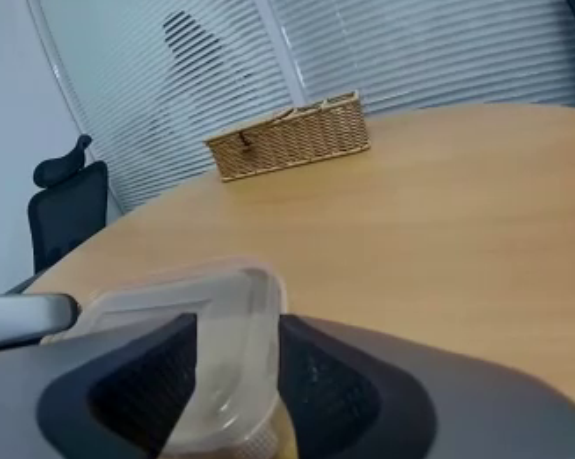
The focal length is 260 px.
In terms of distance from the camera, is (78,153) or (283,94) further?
(78,153)

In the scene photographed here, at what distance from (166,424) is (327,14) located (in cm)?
79.7

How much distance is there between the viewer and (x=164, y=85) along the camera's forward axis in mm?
798

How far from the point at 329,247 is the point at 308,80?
1.970 feet

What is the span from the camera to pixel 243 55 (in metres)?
0.67

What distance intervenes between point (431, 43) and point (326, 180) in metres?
0.51

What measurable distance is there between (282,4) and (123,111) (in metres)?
0.79

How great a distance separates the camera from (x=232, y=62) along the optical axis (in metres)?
0.69

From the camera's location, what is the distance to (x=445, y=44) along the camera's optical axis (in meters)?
0.53

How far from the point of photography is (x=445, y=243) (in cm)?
21.1

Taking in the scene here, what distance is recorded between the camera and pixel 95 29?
0.72 meters

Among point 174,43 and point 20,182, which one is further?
point 20,182

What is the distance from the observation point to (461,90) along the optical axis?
58.3 cm

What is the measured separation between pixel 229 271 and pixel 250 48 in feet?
2.27

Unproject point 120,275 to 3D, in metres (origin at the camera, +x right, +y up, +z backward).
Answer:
(-0.224, -0.070, -0.321)

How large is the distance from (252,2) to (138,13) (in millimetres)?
463

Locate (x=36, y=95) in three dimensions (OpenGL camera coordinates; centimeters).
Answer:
(-129.1, 66.1, -88.0)

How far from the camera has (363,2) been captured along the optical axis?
1.716 feet

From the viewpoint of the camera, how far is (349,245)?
0.25 meters

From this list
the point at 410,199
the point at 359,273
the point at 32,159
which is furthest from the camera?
the point at 32,159

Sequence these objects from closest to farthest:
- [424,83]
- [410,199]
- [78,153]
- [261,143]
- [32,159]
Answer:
[410,199] → [261,143] → [424,83] → [78,153] → [32,159]

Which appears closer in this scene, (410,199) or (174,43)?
(410,199)

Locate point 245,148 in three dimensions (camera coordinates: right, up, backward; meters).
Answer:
(-0.078, 0.154, -0.487)
